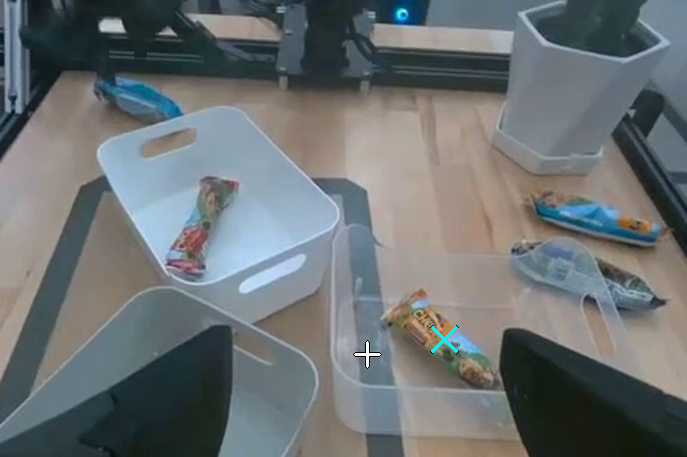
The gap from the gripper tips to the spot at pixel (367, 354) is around 304 millimeters.
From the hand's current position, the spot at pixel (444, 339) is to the right.
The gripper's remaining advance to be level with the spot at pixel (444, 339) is 259 millimeters.
